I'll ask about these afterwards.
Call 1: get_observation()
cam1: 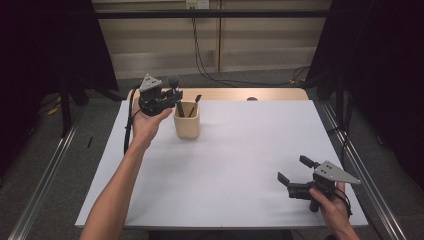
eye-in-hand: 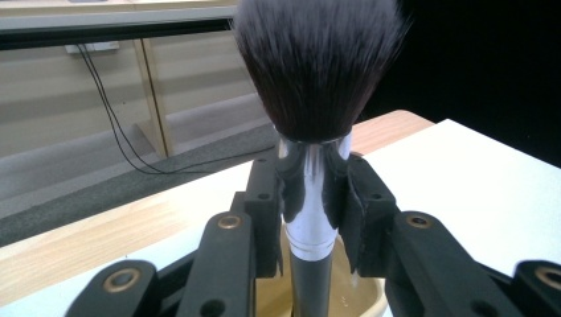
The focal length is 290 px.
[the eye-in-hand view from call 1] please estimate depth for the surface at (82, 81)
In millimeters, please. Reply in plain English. The camera is 1073 millimeters from the surface at (82, 81).
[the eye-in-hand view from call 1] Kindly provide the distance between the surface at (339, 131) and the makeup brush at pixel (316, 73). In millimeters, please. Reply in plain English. 19 millimeters or so.
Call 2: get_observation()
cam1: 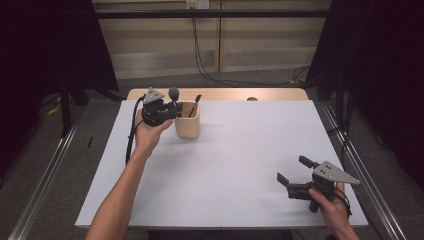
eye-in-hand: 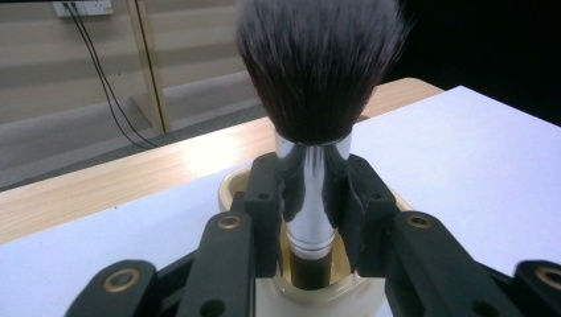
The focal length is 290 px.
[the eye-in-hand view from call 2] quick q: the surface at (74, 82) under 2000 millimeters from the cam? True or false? True.
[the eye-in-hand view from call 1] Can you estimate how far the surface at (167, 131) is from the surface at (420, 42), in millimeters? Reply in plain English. It comes to 1204 millimeters.
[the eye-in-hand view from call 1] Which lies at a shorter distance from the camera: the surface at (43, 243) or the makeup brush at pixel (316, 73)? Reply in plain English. The makeup brush at pixel (316, 73) is closer.
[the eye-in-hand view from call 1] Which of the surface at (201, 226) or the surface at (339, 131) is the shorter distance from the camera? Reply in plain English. The surface at (339, 131), it seems.
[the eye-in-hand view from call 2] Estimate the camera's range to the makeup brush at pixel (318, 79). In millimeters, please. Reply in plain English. The makeup brush at pixel (318, 79) sits about 67 millimeters away.
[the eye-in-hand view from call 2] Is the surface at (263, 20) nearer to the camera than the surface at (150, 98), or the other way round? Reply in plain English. The nearer one is the surface at (263, 20).
